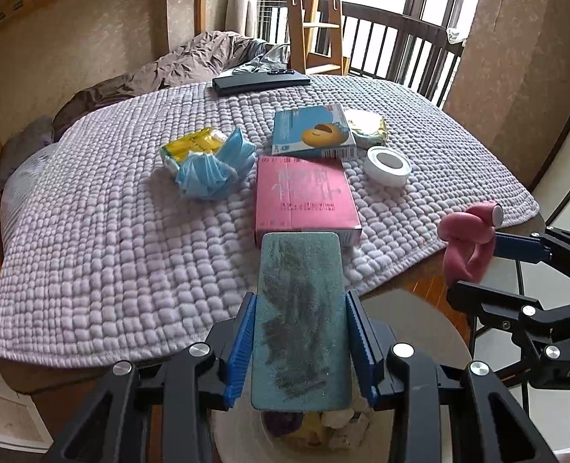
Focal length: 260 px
Question: Report the depth difference of pixel (327, 201) with respect to the teal scrub sponge at (300, 319). (in cm) Answer in JSON.
Answer: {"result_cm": 9.1}

Question: What distance separates the pink box at (306, 195) from the camera? (in cm) Answer in JSON.
Answer: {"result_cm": 19.8}

Question: Along the viewing direction, how far away is the brown duvet at (199, 58)? (in cm) Answer in JSON.
Answer: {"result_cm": 158.2}

Question: farther from camera: the blue box at (312, 131) or the lilac mat at (109, 238)? Answer in JSON.
Answer: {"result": "blue box"}

